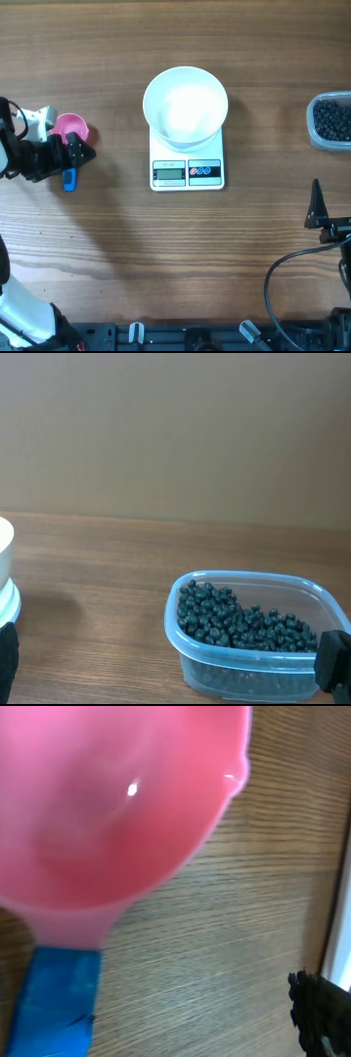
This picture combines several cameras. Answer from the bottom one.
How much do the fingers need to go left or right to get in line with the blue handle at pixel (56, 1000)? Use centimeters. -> Left 2.2 centimeters.
